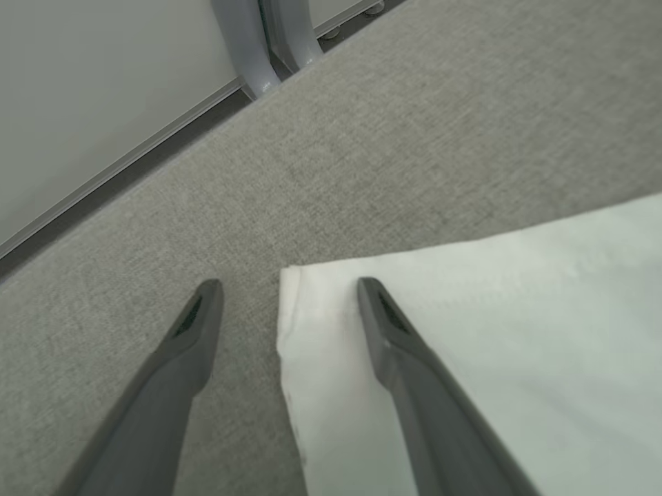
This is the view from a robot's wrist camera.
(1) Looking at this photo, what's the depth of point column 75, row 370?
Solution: Roughly 0.097 meters
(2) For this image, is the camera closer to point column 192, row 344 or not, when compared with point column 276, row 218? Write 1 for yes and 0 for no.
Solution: 1
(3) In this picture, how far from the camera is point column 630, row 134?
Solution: Roughly 0.111 meters
